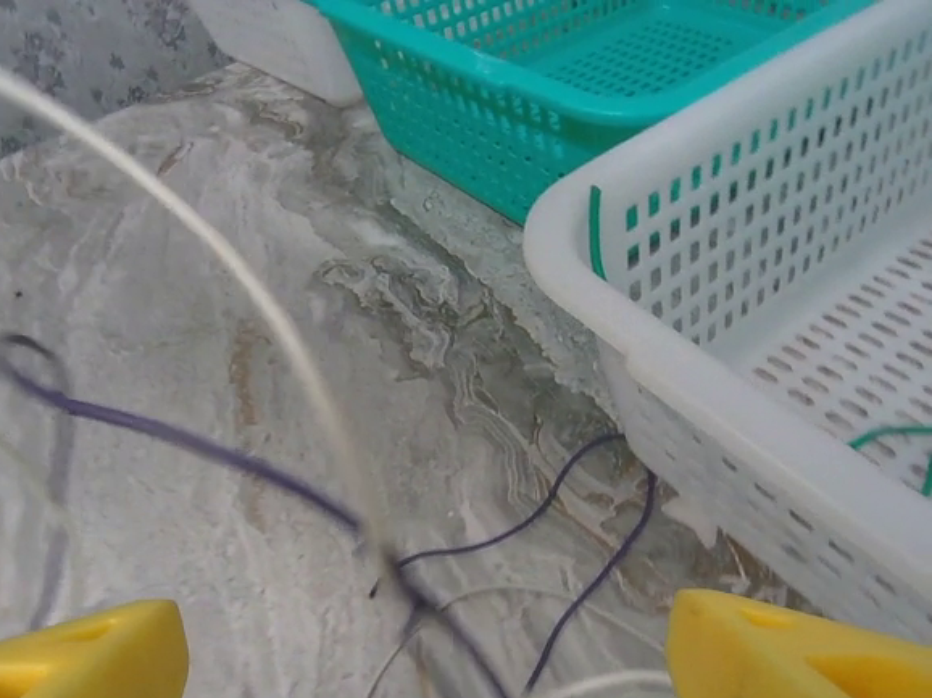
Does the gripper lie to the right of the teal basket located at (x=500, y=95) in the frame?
Nope.
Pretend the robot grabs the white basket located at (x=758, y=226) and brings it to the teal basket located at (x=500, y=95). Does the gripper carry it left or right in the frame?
left
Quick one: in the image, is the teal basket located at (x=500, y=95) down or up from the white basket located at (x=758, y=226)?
up
